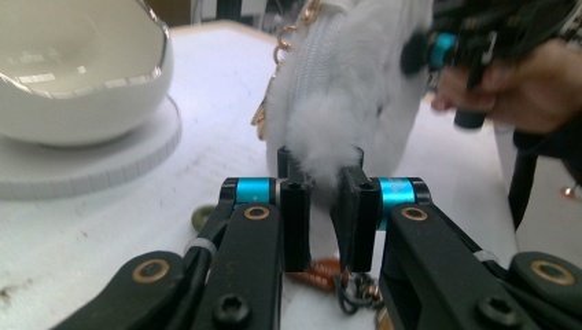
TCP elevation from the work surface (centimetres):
9.0
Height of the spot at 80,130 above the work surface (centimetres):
4.1
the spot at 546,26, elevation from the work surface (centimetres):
15.1
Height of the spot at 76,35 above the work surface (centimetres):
6.4
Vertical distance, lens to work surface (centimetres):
16.1
